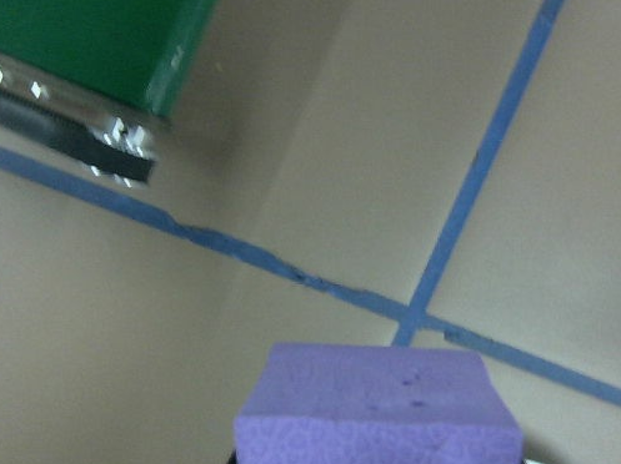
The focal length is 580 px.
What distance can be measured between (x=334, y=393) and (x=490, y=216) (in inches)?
6.98

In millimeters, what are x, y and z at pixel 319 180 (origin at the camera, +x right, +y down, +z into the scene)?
(4, -24, 273)

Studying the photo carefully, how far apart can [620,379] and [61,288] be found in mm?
286

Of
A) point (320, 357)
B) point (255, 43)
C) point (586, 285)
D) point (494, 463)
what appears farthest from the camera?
point (586, 285)

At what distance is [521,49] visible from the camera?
26.7 cm

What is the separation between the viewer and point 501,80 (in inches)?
10.59

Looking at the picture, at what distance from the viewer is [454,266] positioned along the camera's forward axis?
0.931ft

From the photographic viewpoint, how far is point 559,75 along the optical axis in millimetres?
270

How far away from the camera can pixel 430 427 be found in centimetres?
11.7

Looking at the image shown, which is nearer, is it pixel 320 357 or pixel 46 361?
pixel 320 357

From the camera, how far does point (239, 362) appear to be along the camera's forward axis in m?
0.286

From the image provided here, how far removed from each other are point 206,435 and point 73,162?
0.147 metres

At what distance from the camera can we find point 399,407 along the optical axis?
0.124 metres

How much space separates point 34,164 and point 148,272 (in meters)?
0.070

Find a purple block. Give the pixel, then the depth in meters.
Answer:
[379,439], 0.118 meters

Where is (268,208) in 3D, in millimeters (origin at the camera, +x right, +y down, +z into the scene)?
(-20, -11, 274)

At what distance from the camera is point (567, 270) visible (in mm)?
287

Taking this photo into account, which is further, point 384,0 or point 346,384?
point 384,0
